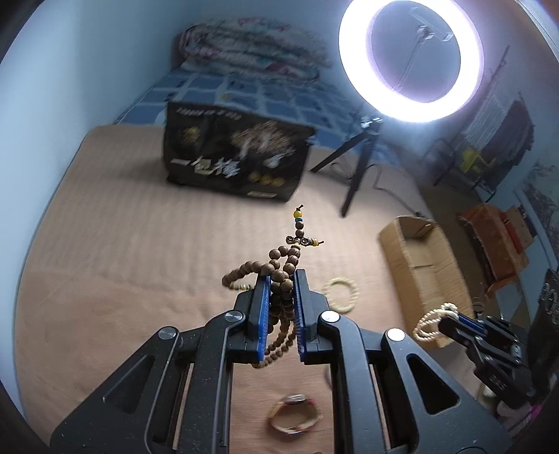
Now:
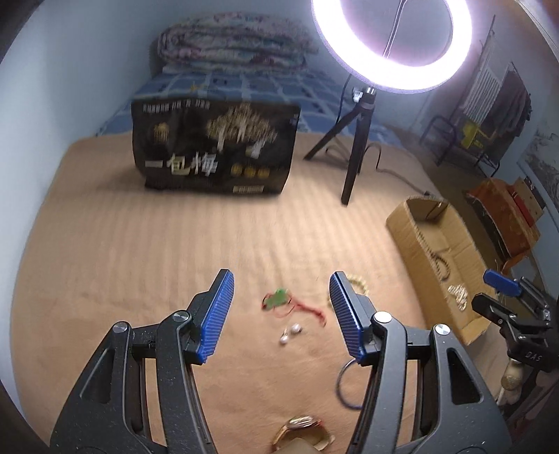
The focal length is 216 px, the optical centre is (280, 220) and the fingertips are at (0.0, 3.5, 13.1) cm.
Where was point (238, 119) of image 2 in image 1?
[263, 134]
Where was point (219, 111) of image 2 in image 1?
[247, 124]
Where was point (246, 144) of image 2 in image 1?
[265, 155]
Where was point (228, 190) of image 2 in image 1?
[243, 193]
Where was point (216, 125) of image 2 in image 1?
[243, 135]
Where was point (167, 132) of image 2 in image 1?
[197, 135]
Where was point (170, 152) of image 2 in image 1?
[197, 153]
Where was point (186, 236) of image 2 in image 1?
[205, 230]
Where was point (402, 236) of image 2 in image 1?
[391, 249]
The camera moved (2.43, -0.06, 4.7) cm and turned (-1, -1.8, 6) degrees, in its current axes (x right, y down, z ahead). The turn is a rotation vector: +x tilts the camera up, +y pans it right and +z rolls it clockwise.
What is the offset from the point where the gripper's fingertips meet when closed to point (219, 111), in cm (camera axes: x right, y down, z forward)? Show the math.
Match in image 1: (247, 124)
Lens distortion: too large to triangulate
Estimated depth ~ 24.4 cm
Right of the camera ~ -7.8 cm
Down from the camera ~ -14.0 cm
From the fingertips = (right, down, depth) - fingertips = (-7.8, -14.0, 24.4) - (0.0, 3.5, 13.1) = (-7.8, -17.5, 11.3) cm
Between the fingers? no
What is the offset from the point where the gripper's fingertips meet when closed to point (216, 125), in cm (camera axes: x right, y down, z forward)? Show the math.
Match in image 1: (243, 135)
Lens distortion: too large to triangulate
Estimated depth ~ 25.7 cm
Right of the camera ~ -8.4 cm
Down from the camera ~ -12.6 cm
From the fingertips = (right, down, depth) - fingertips = (-8.4, -12.6, 25.7) - (0.0, 3.5, 13.1) = (-8.4, -16.1, 12.6) cm
Between the fingers? no
